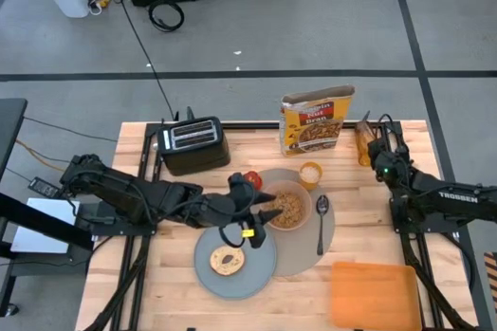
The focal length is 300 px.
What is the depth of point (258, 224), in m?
0.631
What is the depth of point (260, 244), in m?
0.633
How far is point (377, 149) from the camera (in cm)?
94.7
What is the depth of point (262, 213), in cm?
65.9
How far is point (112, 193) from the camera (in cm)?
79.4
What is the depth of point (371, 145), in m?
0.940
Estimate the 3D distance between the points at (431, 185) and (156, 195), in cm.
71.1
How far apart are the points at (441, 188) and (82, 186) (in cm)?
88.2
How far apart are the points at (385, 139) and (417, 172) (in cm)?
13.5
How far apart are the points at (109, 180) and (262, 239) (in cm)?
33.4
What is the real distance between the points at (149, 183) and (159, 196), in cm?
4.1
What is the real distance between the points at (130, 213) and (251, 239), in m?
0.455
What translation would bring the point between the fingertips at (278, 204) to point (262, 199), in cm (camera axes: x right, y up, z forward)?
-3.9, 1.1, 0.1
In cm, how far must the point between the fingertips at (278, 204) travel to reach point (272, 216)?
4.2
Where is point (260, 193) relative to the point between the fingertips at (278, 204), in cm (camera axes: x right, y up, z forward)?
-4.3, 2.6, -1.0
